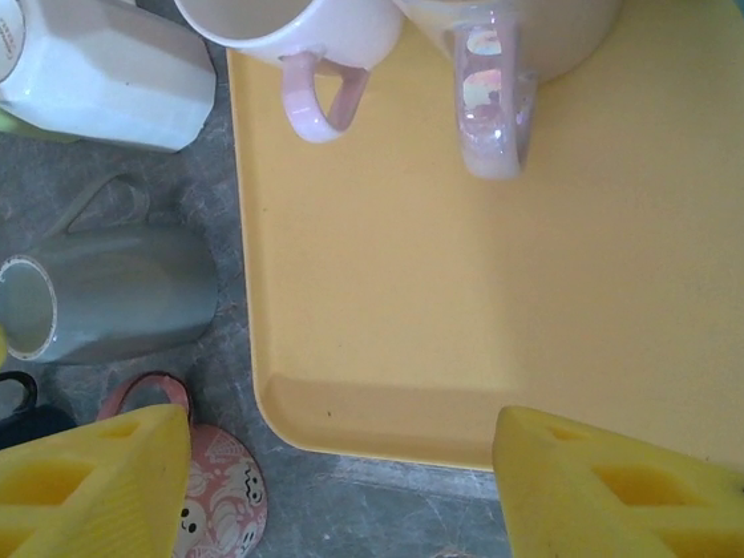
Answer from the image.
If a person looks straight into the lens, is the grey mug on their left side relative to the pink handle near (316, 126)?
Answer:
no
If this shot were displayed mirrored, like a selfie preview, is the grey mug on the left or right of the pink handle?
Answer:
right
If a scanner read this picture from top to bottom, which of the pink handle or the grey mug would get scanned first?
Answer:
the pink handle
